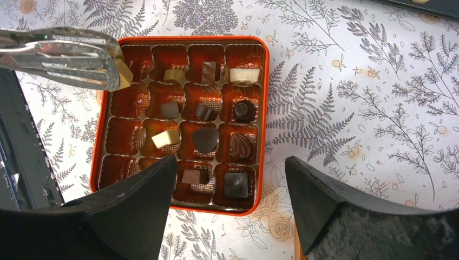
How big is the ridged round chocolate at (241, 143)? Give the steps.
True size ≈ 2.8 cm
Edge pixels: (241, 134), (241, 157)
Size in the image = 157 − 134 = 23 px
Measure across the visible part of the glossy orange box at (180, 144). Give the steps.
True size ≈ 18.4 cm
Edge pixels: (173, 207), (193, 36)
Size in the image = √((193 − 173)² + (207 − 36)²) = 172 px
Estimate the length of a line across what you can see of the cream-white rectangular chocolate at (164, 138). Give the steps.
True size ≈ 3.0 cm
Edge pixels: (154, 142), (178, 134)
Size in the image = √((178 − 154)² + (142 − 134)²) = 25 px
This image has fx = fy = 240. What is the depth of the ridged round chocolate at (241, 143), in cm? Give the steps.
Depth = focal length × true size / size in the image = 240 × 2.8 / 23 = 29.2 cm
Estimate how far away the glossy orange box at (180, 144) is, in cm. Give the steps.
Depth = focal length × true size / size in the image = 240 × 18.4 / 172 = 25.7 cm
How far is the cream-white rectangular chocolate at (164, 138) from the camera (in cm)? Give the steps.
Depth = focal length × true size / size in the image = 240 × 3.0 / 25 = 28.8 cm
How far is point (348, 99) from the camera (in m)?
0.277
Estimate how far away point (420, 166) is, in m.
0.256
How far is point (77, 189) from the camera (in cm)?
31.8
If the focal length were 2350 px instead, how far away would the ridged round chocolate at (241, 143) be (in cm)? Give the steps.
Depth = focal length × true size / size in the image = 2350 × 2.8 / 23 = 286.1 cm
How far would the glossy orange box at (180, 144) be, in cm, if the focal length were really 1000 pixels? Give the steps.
Depth = focal length × true size / size in the image = 1000 × 18.4 / 172 = 107.0 cm
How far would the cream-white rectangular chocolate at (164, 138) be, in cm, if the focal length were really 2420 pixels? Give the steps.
Depth = focal length × true size / size in the image = 2420 × 3.0 / 25 = 290.4 cm
